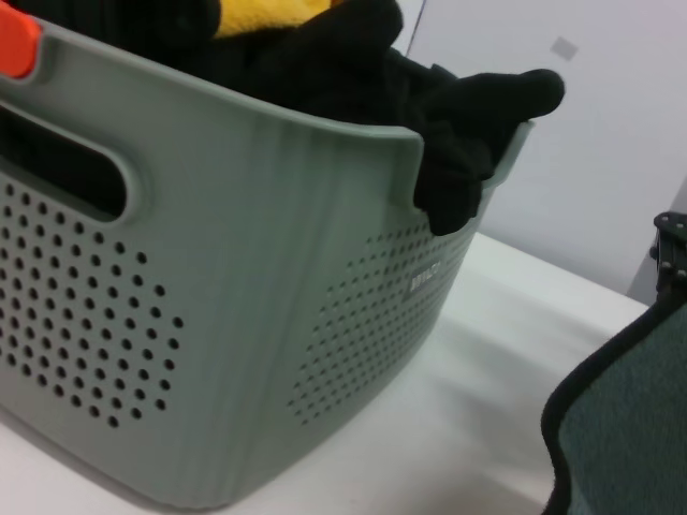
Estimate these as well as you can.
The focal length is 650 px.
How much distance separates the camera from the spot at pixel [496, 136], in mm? It's about 421 mm away.
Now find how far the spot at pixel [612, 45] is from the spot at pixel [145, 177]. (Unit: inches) About 28.6 in, straight-line.
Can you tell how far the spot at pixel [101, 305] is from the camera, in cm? Close to 26.2 cm.
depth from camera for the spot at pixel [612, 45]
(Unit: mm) 794 mm, roughly.
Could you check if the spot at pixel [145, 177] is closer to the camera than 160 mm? no
